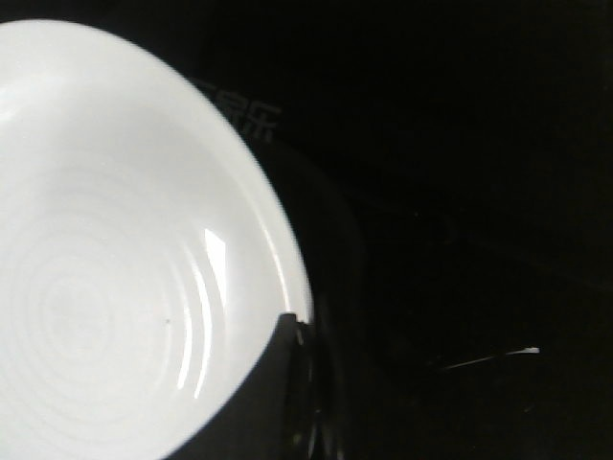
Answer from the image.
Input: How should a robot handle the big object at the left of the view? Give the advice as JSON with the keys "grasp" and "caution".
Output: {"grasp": "grip it gently by the rim", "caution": "keep it level and set it down softly, as it may be breakable and slippery"}
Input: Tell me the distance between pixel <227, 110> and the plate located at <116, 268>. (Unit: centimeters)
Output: 8.0 centimetres
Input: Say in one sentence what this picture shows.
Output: A close view of a white round dish, partly out of frame, on a dark glossy surface with faint lettering, with a dark gripper-like part near its edge.
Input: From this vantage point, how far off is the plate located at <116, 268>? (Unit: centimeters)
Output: 16.0 centimetres
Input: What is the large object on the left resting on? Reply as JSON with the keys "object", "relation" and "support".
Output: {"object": "white round dish", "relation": "on", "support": "shiny black surface"}
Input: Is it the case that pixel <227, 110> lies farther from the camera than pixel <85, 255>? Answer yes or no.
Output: yes
